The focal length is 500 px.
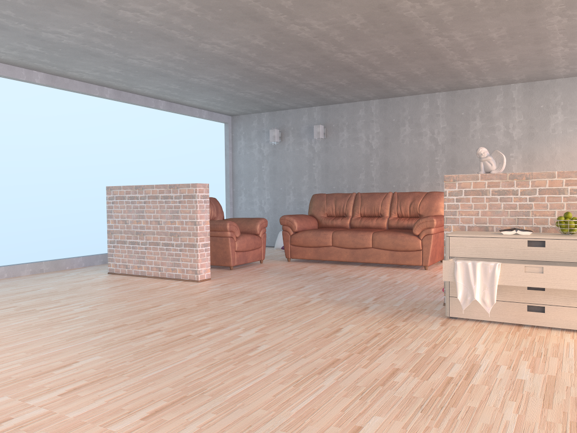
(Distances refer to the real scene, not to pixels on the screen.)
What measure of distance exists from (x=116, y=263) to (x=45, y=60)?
7.98 ft

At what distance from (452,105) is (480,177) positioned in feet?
13.0

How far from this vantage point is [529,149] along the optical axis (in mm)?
6991

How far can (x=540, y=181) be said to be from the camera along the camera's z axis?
145 inches

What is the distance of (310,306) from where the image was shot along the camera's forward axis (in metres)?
4.08

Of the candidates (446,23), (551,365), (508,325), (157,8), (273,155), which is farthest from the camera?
(273,155)

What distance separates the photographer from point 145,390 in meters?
2.30

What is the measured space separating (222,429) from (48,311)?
2677mm

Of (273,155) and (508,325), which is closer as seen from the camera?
(508,325)

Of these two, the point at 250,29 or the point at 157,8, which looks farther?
the point at 250,29

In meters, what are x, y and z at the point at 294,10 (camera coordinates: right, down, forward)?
(0.05, -1.74, 4.22)

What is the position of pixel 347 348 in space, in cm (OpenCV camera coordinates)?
(34, 77, 293)

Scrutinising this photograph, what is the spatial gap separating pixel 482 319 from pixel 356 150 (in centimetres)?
514

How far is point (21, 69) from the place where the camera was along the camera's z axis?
5927 millimetres

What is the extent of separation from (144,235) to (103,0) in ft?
8.54

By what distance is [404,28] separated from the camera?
4705 mm

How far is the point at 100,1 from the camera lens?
157 inches

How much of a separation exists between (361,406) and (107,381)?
4.02 ft

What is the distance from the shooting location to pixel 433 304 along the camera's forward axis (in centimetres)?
411

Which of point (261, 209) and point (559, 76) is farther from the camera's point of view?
point (261, 209)

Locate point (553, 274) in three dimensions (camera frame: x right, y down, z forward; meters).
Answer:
(1.63, 0.35, 3.07)

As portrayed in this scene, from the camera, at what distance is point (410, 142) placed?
7829 millimetres

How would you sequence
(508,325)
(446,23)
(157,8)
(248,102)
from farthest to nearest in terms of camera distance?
(248,102)
(446,23)
(157,8)
(508,325)
